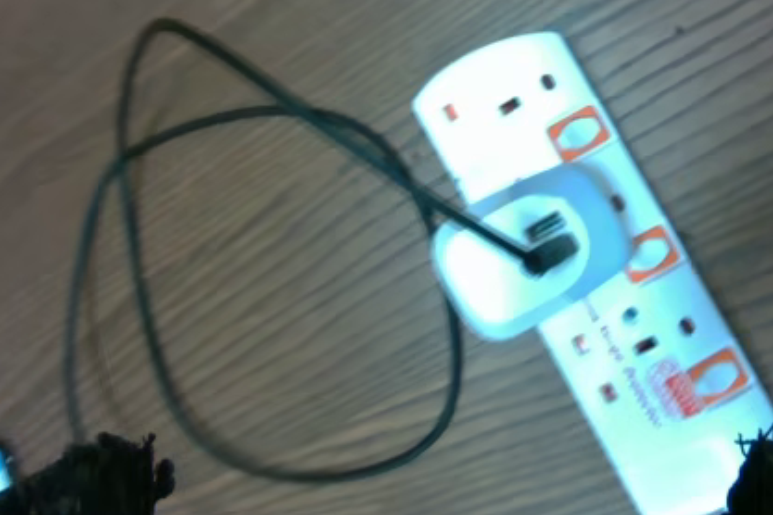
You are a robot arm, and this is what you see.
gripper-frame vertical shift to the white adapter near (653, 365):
6.9 cm down
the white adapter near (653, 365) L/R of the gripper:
right
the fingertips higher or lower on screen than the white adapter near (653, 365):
lower
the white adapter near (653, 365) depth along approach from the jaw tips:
12.4 cm
